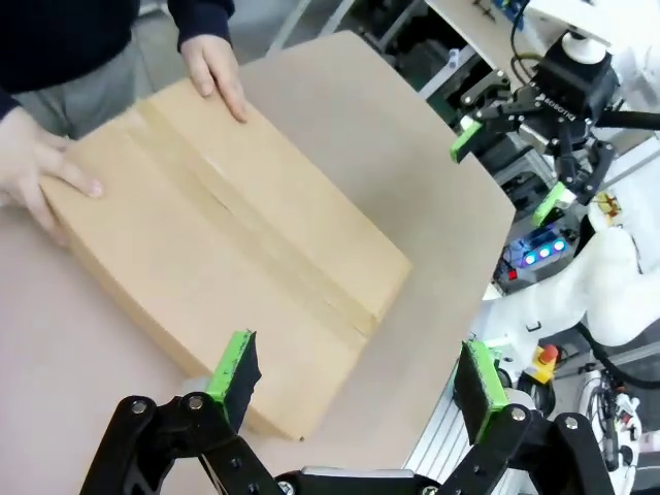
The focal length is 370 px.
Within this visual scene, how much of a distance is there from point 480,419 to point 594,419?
1.044 metres

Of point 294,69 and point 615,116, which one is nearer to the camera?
point 615,116

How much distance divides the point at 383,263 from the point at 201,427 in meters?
0.351

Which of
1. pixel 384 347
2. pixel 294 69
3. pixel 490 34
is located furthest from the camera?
pixel 490 34

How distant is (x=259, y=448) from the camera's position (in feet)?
1.248

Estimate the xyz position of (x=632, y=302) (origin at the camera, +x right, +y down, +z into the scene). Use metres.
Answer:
(0.448, 0.074, 0.422)

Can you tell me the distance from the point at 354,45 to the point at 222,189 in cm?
59.9

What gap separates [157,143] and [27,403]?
0.309 metres

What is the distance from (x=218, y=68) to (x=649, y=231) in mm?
1957

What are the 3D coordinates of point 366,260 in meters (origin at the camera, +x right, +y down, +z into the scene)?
(0.040, 0.008, 0.413)

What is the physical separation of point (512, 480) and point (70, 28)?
1.189 m

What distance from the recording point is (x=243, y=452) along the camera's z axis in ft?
0.254

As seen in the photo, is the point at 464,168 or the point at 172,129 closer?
the point at 172,129

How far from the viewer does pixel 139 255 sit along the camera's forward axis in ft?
0.981

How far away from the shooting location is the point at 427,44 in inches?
94.25

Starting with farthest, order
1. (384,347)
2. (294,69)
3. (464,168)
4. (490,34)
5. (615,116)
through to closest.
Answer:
(490,34), (464,168), (294,69), (384,347), (615,116)

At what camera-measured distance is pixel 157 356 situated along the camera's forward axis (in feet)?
1.204

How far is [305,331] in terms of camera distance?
1.139 feet

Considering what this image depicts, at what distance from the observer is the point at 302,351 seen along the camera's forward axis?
33.8cm

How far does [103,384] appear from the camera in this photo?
327mm

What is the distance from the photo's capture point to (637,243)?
142.8cm

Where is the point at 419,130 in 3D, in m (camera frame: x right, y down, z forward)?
(0.189, -0.259, 0.750)

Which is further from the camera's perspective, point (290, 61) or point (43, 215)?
point (290, 61)
